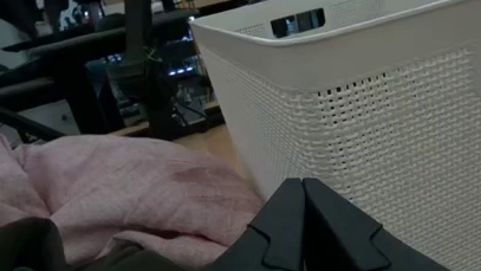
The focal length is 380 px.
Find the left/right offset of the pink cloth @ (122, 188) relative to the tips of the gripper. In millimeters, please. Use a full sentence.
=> The arm's lateral step to align the jaws with the pink cloth @ (122, 188) is 142 mm left.
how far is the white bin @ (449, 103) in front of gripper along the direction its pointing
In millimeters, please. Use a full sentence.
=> Measured along the approach axis, the fingertips are short of the white bin @ (449, 103) by 93 mm.
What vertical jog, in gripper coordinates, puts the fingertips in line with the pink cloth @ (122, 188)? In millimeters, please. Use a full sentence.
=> The up/down move of the end effector in its own frame that lines it up with the pink cloth @ (122, 188) is 118 mm down.
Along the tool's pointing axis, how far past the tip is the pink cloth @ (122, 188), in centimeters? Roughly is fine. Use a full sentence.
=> Along where the gripper points, the separation between its tips and the pink cloth @ (122, 188) is 21 cm.
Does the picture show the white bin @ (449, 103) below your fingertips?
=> No.
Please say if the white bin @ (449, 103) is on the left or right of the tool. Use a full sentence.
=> The white bin @ (449, 103) is positioned to the gripper's right.
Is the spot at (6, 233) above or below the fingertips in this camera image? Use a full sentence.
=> The spot at (6, 233) appears below the fingertips in the camera image.
